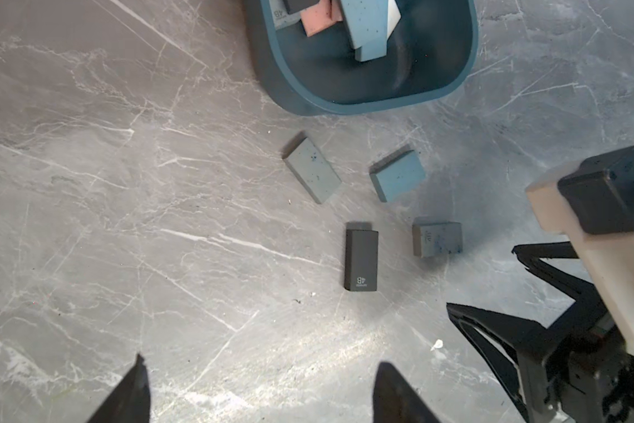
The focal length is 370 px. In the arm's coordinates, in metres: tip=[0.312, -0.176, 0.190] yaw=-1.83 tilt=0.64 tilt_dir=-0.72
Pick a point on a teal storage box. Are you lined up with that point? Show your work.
Teal storage box: pixel (468, 34)
Where the gripper would land if lowered straight down: (184, 274)
Offset right in the image ~ 0.192 m
Offset up in the image ~ 0.161 m
Image right, in the arm's axes = (cos(yaw), sin(yaw)) = (cos(-1.83), sin(-1.83)) = (-0.256, -0.967)
Image up, in the arm's axes = (-sin(yaw), cos(yaw)) = (0.967, -0.256)
Move = offset right * image right + offset up * image up = 0.192 * (-0.256, -0.967) + 0.161 * (0.967, -0.256) = (0.107, -0.227) m
New position = tip + move = (0.312, -0.176) + (0.107, -0.227) = (0.419, -0.403) m
Length of the move = sqrt(0.107**2 + (-0.227)**2) = 0.251 m
Lined up (within 0.02 m)? 0.251 >= 0.02, so no
